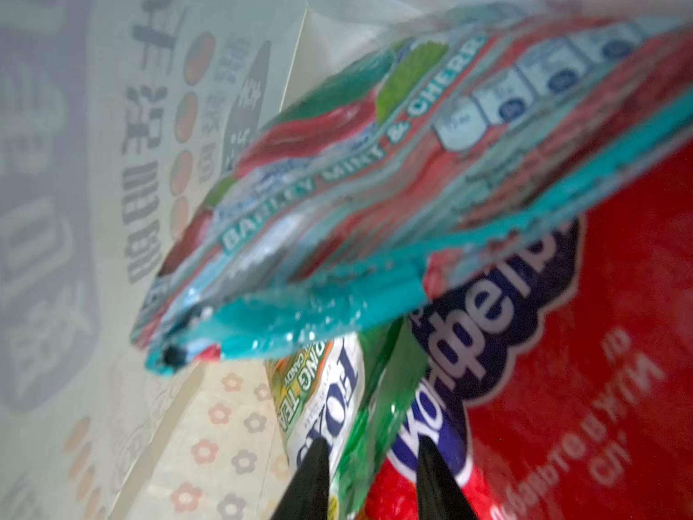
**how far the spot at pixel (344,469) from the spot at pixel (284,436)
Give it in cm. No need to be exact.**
7

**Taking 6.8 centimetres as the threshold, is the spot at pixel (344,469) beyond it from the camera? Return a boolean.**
True

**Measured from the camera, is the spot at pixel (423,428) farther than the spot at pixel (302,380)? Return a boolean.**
False

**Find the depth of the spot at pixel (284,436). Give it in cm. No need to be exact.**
17

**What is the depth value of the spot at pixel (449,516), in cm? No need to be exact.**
6

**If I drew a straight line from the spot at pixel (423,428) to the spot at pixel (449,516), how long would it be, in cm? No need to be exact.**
6

